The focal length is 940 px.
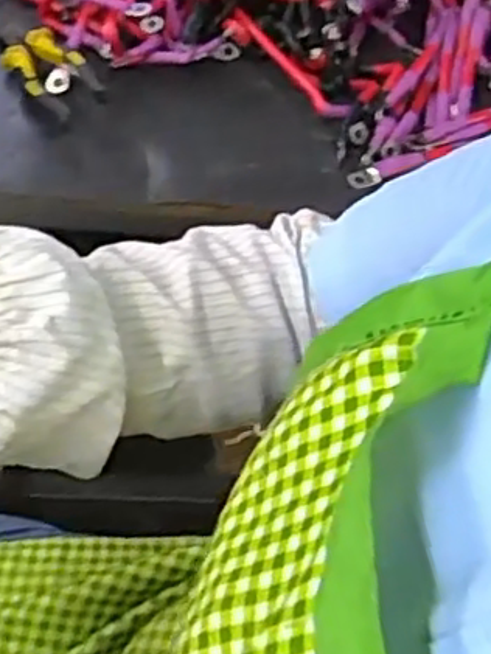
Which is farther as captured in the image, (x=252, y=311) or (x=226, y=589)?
(x=252, y=311)

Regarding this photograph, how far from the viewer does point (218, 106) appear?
73.2 centimetres

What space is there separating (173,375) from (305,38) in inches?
17.76

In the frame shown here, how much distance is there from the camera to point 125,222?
0.66 meters

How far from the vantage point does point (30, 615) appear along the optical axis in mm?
549

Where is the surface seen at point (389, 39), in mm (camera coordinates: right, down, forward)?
(122, -244, 790)

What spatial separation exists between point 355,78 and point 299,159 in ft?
0.33

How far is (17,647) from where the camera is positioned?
545mm

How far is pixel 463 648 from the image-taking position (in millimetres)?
249

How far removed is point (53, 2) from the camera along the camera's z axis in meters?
0.76

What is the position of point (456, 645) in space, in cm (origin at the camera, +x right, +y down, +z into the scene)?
(5.2, 7.9, 25.2)

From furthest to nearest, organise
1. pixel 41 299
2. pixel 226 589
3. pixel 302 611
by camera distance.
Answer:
pixel 41 299 > pixel 226 589 > pixel 302 611

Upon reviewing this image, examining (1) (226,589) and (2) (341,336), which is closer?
(1) (226,589)

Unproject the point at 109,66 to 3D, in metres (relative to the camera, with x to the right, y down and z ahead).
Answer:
(-0.108, -0.207, 0.723)

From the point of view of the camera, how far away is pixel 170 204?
657 millimetres

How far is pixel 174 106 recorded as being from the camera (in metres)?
0.72

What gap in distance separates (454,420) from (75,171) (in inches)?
17.32

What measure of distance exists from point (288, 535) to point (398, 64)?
54.6 cm

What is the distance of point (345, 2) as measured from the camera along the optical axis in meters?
0.76

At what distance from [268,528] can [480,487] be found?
0.256ft

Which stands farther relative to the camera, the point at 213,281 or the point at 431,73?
the point at 431,73

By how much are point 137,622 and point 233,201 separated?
0.941 feet

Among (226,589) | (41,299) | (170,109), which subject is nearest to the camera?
(226,589)
